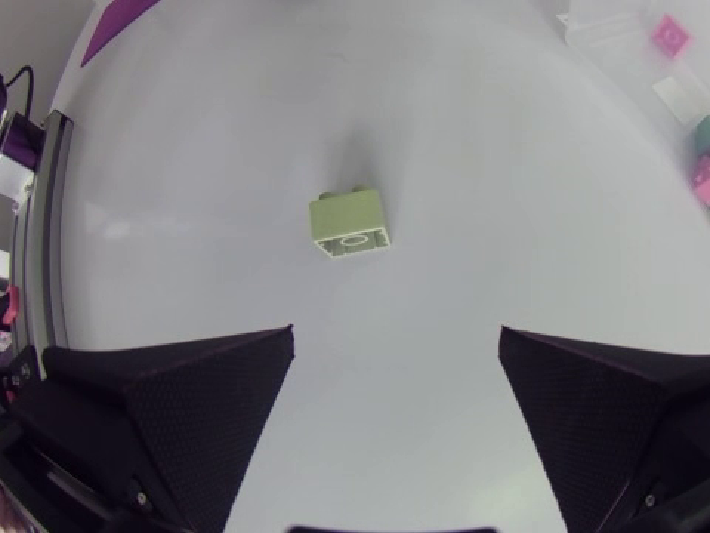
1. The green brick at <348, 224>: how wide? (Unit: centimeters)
It's about 3.3 cm across.
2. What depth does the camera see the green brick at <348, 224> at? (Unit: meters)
Looks like 0.144 m.
